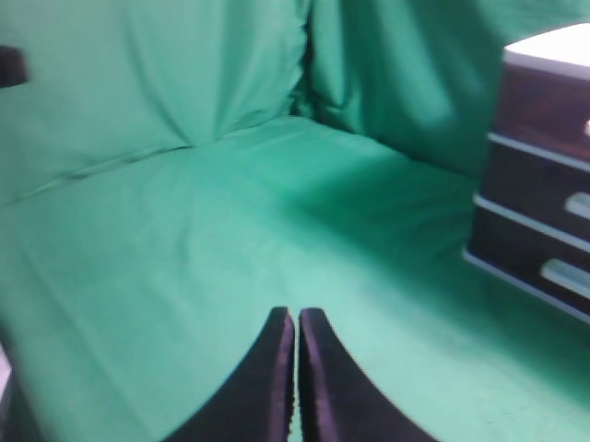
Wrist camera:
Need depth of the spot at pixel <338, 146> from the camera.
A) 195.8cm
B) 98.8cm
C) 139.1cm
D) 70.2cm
B)
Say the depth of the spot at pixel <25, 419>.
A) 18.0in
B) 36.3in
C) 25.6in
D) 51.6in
A)
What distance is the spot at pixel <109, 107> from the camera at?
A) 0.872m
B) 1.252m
A)
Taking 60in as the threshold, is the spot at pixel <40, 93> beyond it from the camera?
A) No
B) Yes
A)
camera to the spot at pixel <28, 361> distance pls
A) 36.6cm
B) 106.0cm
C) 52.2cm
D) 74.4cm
C)
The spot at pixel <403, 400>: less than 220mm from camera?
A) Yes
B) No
B)
